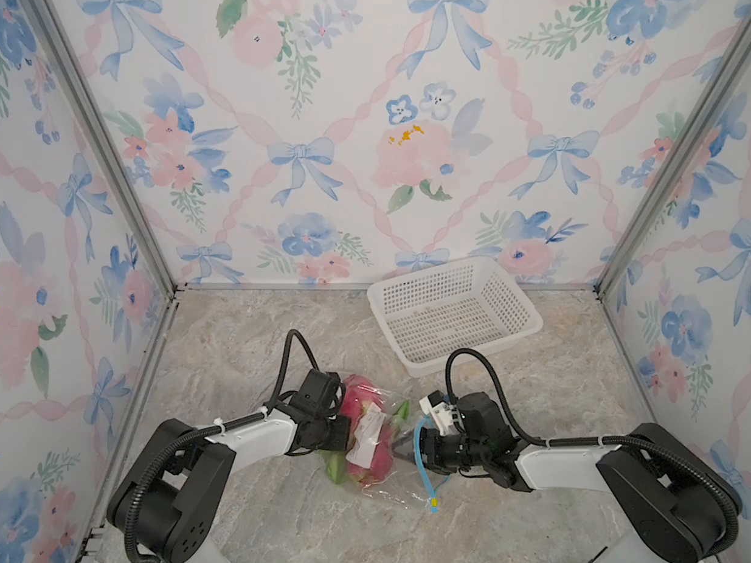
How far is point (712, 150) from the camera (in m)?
0.887
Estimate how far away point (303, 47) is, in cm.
82.0
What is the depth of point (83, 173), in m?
0.896
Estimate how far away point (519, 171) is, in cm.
100.9
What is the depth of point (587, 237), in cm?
113.6
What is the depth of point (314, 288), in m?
1.243
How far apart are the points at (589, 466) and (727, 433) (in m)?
0.504
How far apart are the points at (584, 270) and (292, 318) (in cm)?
79.6
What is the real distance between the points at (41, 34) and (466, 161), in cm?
80.8
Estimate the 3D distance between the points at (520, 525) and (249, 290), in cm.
84.7
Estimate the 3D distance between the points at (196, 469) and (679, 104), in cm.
107.0
